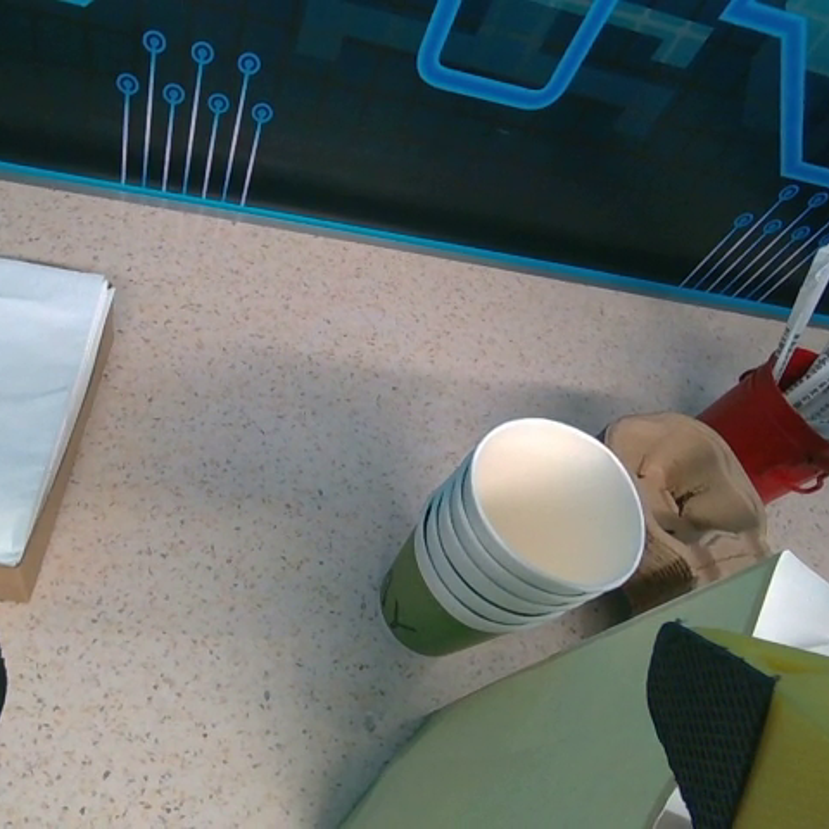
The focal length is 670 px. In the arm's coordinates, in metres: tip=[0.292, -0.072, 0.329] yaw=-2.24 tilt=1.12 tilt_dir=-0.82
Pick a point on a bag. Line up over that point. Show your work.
Bag: pixel (575, 726)
Where the gripper would land: (148, 826)
Error right in the picture ≈ 0.120 m
Error up in the picture ≈ 0.019 m
Picture right, in the arm's axes = (cos(yaw), sin(yaw)) = (cos(-2.24), sin(-2.24)) = (-0.620, -0.784)
Picture up, in the arm's axes = (-sin(yaw), cos(yaw)) = (0.784, -0.620)
Move = error right × picture right + error up × picture up = 0.120 × (-0.620, -0.784) + 0.019 × (0.784, -0.620) = (-0.060, -0.106) m
Target = tip + move = (0.292, -0.072) + (-0.060, -0.106) = (0.232, -0.178) m
Length of the move = √((-0.060)² + (-0.106)²) = 0.122 m
Lined up before moving (within 0.02 m)? 0.122 ≥ 0.02, so no
